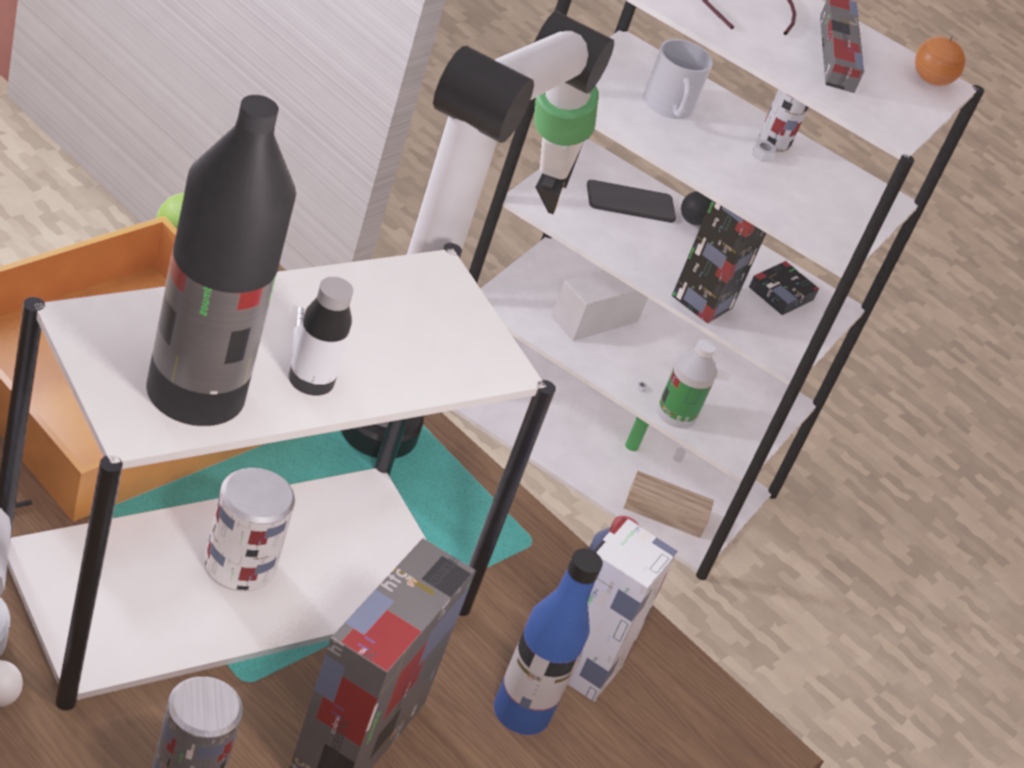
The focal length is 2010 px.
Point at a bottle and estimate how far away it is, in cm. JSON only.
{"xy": [548, 649], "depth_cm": 191.9}
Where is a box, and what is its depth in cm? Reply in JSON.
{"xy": [383, 662], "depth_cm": 175.5}
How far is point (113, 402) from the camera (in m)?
1.73
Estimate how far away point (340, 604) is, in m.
2.05
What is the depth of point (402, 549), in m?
2.13
